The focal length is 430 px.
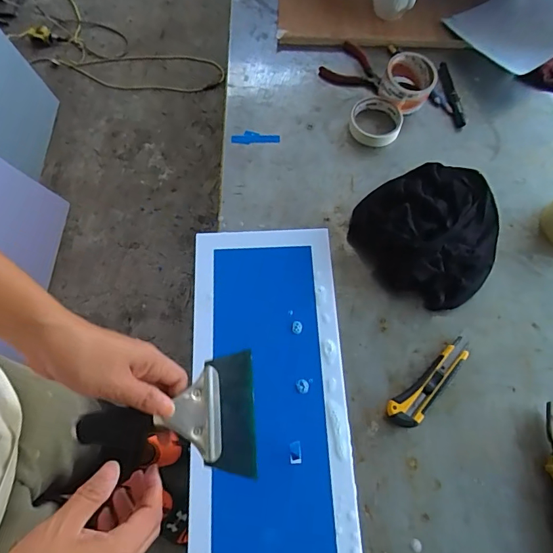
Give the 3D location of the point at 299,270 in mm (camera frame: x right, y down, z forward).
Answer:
(34, -8, 638)

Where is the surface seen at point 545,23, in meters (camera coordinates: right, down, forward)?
(0.471, -0.444, 0.760)

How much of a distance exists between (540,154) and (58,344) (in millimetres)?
762

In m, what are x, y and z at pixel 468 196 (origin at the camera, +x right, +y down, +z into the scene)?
(0.284, -0.118, 0.642)

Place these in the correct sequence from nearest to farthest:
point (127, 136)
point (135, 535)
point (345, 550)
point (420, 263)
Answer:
1. point (135, 535)
2. point (345, 550)
3. point (420, 263)
4. point (127, 136)

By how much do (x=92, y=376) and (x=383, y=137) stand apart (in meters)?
0.57

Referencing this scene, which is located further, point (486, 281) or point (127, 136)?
point (127, 136)

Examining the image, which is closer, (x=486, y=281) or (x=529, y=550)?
(x=529, y=550)

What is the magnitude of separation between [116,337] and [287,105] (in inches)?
21.13

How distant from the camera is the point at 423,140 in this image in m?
0.73

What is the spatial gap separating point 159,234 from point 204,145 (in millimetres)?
397

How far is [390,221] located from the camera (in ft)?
1.98

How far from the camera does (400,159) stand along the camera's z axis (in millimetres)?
712

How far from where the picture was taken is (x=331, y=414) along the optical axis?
556 millimetres

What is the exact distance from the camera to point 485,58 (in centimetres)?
76.9

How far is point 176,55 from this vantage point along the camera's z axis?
1.82 metres

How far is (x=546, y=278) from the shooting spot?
643mm

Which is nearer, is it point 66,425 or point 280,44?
point 66,425

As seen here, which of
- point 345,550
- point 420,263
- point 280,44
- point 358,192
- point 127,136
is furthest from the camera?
point 127,136

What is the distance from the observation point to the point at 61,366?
35.9 cm

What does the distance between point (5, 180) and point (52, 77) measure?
60.0cm

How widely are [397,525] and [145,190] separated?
1.36 meters

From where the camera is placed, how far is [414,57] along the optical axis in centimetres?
72.3
